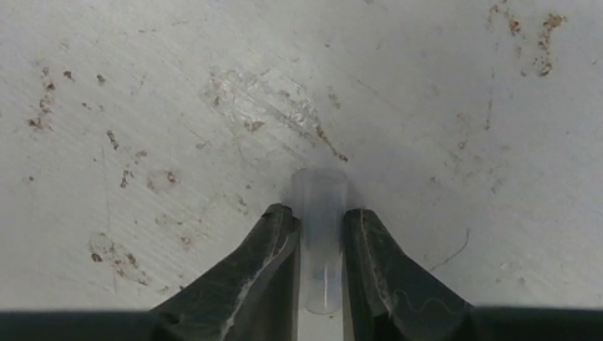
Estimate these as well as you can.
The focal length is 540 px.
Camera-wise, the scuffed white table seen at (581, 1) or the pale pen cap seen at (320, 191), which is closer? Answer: the scuffed white table
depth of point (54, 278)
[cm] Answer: 17.7 cm
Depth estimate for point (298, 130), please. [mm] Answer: 144 mm
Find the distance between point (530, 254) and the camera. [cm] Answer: 14.6 cm
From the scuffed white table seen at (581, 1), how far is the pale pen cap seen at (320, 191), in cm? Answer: 8.0 cm
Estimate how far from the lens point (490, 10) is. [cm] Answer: 12.5 cm
